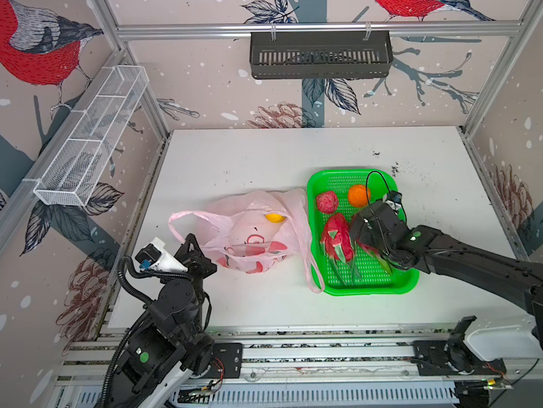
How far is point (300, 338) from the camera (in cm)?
79.9
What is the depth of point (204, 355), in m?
0.647
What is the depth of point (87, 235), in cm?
85.0
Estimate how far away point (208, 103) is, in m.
1.189
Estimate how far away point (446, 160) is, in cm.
116.6
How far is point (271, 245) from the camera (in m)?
0.856
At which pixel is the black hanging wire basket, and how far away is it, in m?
(291, 55), 1.103 m
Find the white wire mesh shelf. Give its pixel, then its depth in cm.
(88, 139), 79.5 cm
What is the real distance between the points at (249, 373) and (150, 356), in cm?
29.3
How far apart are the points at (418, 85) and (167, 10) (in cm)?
86.3
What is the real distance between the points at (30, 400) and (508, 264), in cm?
95.6
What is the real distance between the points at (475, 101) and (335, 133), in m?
0.533
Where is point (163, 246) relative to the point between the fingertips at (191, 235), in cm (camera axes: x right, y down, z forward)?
-1.8, -0.3, -10.3
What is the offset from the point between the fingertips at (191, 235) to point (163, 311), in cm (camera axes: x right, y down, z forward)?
2.9, 7.0, -21.4
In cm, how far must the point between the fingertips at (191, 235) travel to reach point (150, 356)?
25.0
